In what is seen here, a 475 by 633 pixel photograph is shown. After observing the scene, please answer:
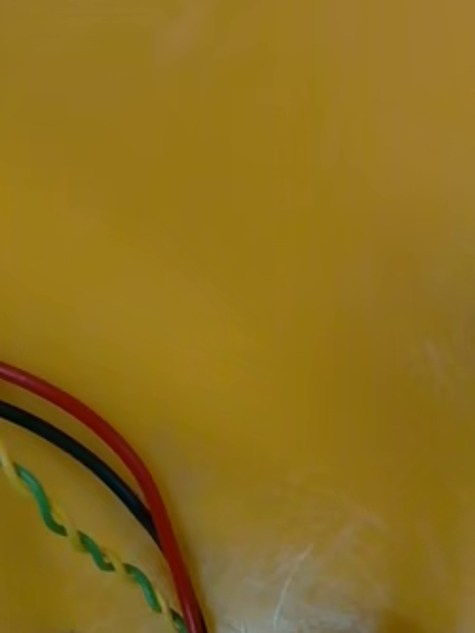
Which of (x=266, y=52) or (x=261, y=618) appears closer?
(x=266, y=52)

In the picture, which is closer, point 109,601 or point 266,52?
point 266,52

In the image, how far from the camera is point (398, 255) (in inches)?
3.44

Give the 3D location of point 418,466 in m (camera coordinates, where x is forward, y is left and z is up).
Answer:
(0.095, -0.023, -0.019)

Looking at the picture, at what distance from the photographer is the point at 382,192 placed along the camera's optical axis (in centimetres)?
8.5

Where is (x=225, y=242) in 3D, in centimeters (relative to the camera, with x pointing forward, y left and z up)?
(8.8, 0.1, 0.9)

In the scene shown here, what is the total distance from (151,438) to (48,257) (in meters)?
0.03

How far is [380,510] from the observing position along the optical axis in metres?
0.10

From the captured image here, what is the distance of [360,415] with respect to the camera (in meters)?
0.09

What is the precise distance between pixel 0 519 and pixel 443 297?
0.06m

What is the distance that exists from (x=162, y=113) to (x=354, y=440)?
46 millimetres

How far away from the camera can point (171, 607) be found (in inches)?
4.06

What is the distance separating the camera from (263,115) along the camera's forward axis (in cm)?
8.3

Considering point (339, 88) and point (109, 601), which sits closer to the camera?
point (339, 88)

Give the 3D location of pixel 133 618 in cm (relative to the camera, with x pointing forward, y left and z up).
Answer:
(10.4, 1.4, -4.2)

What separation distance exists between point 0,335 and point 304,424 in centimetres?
3.9

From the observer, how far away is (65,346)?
0.301 ft

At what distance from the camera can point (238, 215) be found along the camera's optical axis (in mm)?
87

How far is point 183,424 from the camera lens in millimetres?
94

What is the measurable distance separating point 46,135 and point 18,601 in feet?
0.21
